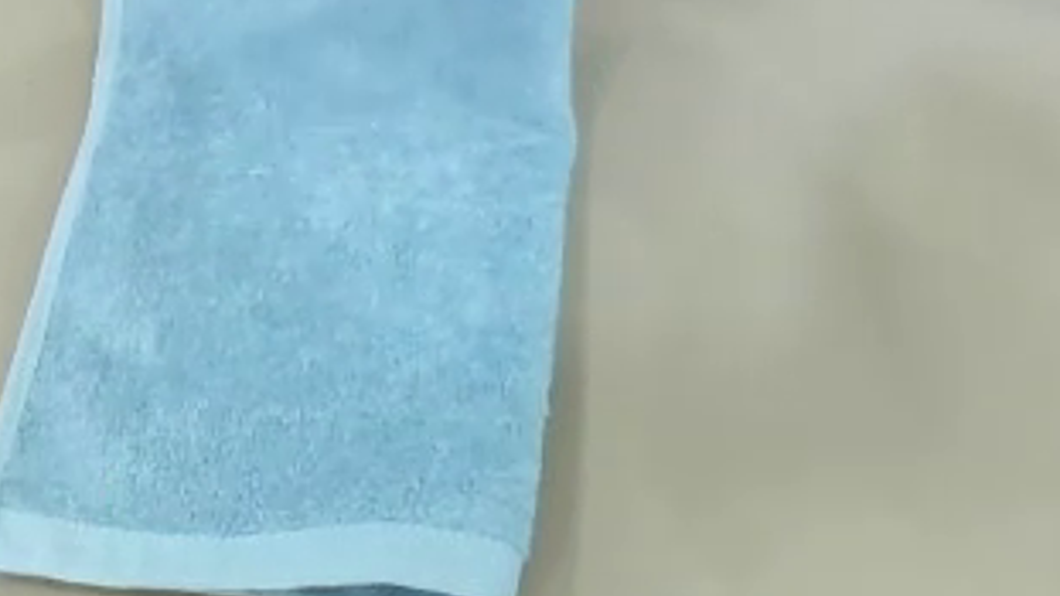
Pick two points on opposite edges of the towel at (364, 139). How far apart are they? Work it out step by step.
True size ≈ 17.2 cm
Edge pixels: (92, 105), (566, 165)
Apparent size = √((566 - 92)² + (165 - 105)²) = 478 px
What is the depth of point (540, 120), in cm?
43.0
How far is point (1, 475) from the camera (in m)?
0.366
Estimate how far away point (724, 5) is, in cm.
46.7
